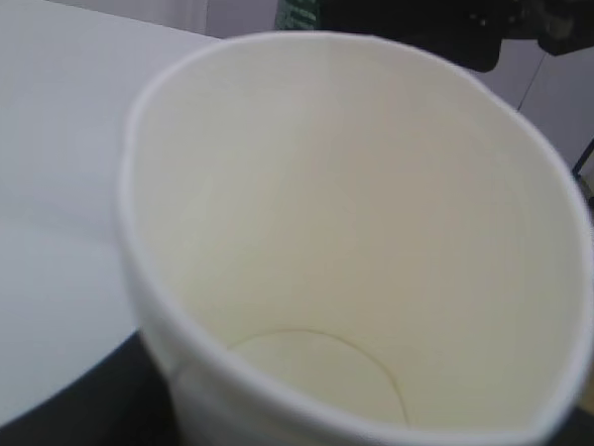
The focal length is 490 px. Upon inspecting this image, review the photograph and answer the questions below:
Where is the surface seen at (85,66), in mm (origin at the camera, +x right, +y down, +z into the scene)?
(-183, -136, 426)

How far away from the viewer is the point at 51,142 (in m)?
0.32

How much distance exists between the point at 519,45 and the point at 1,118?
1.51 metres

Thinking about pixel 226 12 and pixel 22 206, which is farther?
pixel 226 12

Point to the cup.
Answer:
[362, 252]

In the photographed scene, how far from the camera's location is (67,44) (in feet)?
1.49

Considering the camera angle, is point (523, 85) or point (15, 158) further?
point (523, 85)

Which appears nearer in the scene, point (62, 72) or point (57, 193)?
point (57, 193)

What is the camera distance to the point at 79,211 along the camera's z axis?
0.28m

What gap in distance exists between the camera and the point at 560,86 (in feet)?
5.06

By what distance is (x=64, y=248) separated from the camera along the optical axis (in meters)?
0.25

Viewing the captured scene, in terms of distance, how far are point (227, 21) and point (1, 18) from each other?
1.01m

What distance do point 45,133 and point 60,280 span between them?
141 mm

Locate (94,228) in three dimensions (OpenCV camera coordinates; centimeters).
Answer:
(-10.9, 0.3, 26.8)

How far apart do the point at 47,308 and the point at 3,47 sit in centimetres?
31.6

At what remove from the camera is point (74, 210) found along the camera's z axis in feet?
0.91

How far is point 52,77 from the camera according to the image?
39.8cm

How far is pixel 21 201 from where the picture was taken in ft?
0.90
